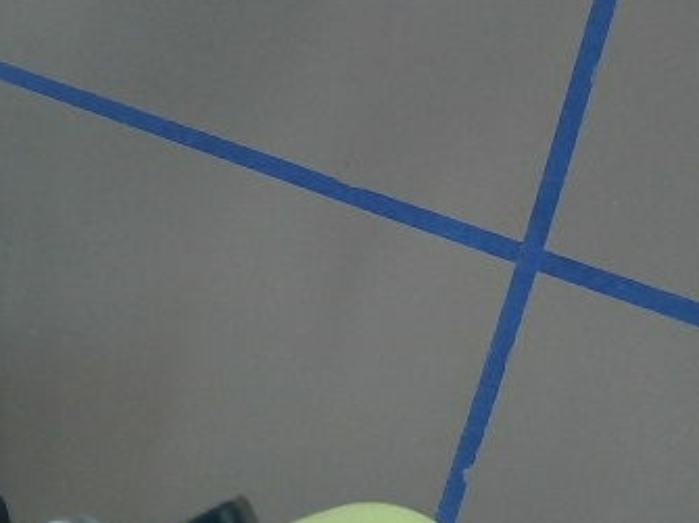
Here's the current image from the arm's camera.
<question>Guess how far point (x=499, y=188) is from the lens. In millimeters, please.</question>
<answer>Approx. 433 millimeters</answer>
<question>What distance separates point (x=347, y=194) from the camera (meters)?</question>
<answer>Approx. 0.463 meters</answer>
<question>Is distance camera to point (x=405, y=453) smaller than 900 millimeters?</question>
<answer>Yep</answer>
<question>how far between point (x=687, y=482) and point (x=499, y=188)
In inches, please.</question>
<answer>Approx. 5.8 inches</answer>
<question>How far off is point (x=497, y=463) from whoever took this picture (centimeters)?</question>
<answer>Approx. 44.1 centimeters</answer>
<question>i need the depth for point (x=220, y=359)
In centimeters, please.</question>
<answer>Approx. 50.1 centimeters</answer>
